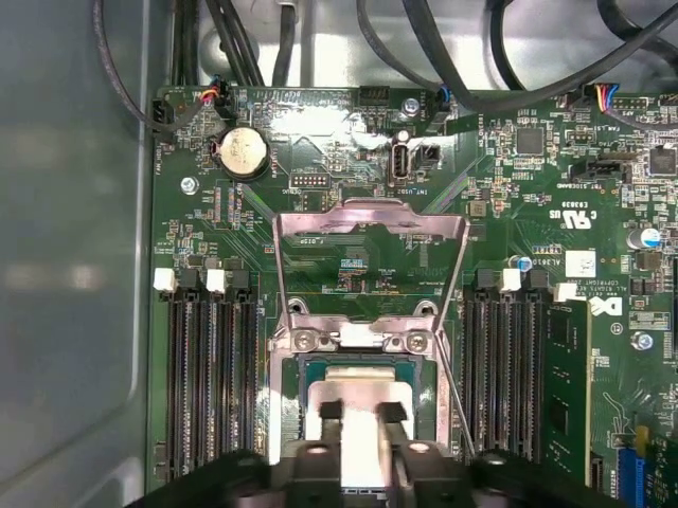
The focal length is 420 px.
depth of the spot at (622, 261) - 18.0 cm
distance from the cpu at (360, 379) to the spot at (622, 261) - 12.4 cm
the spot at (485, 470)–the green board at (509, 191) distance - 12.1 cm
direct distance the spot at (483, 108)–the spot at (582, 284) - 8.7 cm
the cpu at (360, 379) depth value - 17.1 cm
camera-to-spot at (582, 284) distance - 18.0 cm
